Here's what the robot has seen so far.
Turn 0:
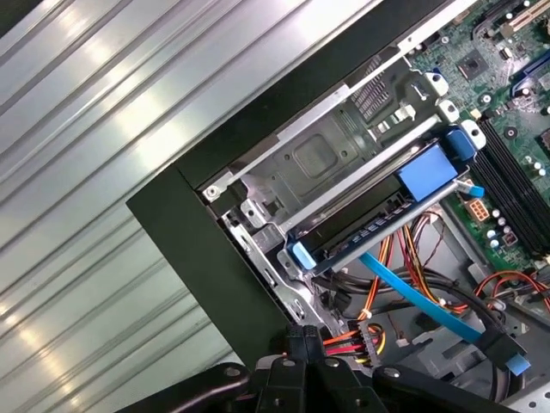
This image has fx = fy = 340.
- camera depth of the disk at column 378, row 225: 200 mm.
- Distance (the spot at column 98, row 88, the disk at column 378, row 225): 328 mm.
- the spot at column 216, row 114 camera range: 354 mm.
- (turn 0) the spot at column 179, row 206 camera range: 183 mm.
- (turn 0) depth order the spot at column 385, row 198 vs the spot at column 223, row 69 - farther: The spot at column 223, row 69.
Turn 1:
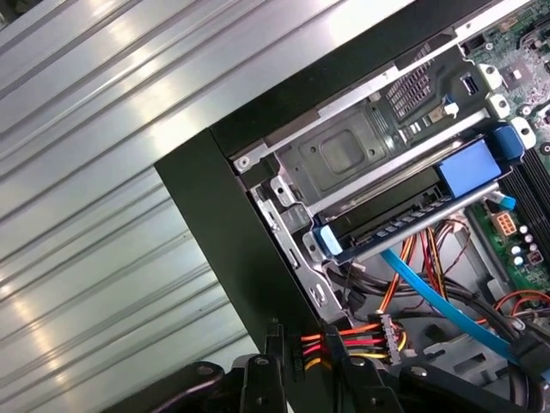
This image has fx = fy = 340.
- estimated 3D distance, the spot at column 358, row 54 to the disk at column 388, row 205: 79 mm.
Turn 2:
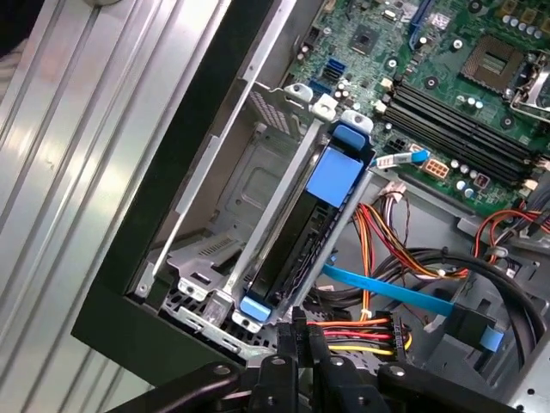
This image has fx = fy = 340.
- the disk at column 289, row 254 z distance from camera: 188 mm.
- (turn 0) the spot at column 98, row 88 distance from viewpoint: 360 mm.
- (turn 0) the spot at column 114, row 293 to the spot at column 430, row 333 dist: 327 mm.
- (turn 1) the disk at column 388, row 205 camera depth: 187 mm.
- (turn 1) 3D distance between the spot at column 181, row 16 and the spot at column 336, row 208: 282 mm.
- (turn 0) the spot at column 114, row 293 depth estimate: 379 mm.
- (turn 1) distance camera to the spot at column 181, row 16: 348 mm.
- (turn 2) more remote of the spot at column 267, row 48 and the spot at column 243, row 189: The spot at column 243, row 189.
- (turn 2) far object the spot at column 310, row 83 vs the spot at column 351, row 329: The spot at column 310, row 83.
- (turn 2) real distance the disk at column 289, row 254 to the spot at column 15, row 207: 353 mm.
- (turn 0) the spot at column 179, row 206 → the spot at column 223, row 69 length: 220 mm.
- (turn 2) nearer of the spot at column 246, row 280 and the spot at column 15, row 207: The spot at column 246, row 280.
